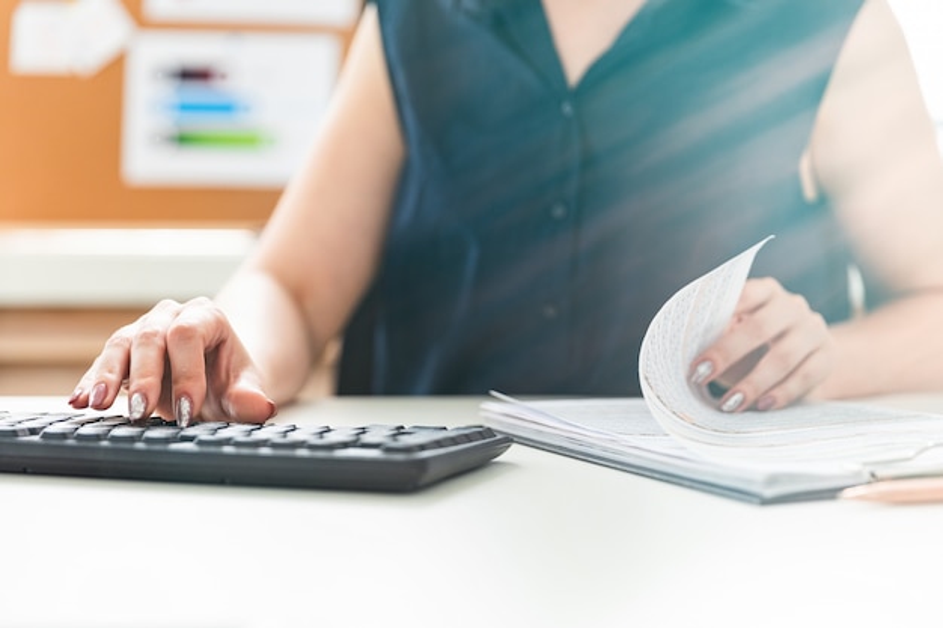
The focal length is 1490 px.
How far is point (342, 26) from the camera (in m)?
2.028
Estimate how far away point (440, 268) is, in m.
1.332
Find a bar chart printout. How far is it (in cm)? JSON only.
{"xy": [223, 106], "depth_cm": 202.8}
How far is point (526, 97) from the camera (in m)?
1.266
